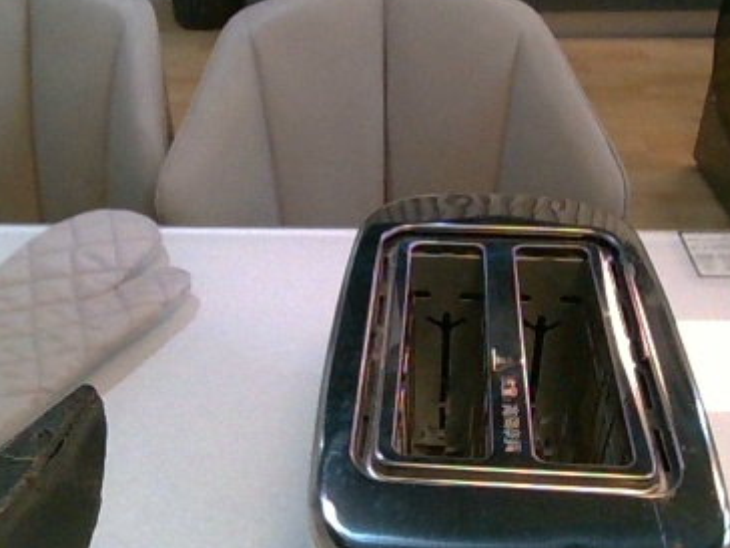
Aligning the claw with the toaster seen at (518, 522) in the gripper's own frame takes 4.3 centimetres to the right and 14.9 centimetres down.
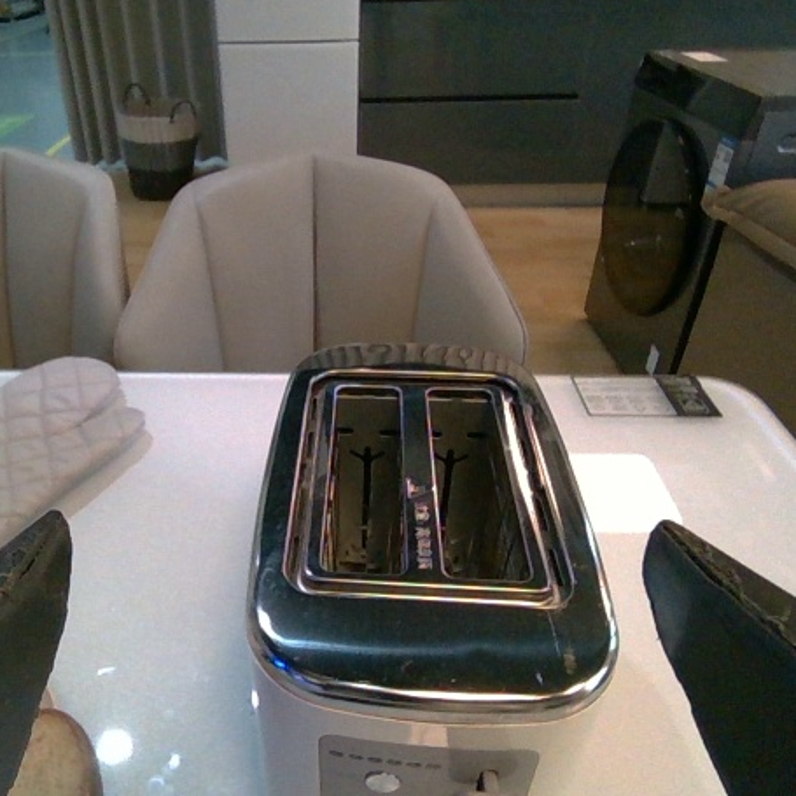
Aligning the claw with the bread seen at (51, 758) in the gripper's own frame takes 13.9 centimetres to the left and 28.4 centimetres down.
